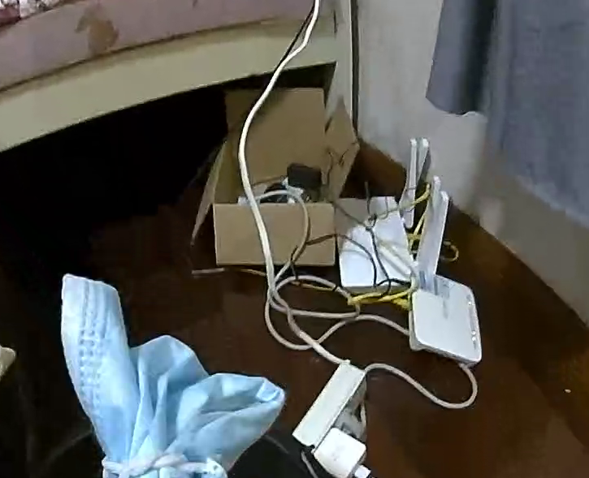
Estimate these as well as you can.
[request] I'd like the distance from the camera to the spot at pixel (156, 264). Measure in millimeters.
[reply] 855 millimeters
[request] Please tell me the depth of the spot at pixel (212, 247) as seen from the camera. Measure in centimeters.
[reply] 89.2 centimeters
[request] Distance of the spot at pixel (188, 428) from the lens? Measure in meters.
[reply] 0.109 meters
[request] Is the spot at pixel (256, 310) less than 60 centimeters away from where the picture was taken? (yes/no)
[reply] no
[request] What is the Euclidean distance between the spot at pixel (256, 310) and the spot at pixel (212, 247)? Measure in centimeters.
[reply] 18.3 centimeters
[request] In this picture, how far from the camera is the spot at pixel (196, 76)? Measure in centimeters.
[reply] 82.0 centimeters
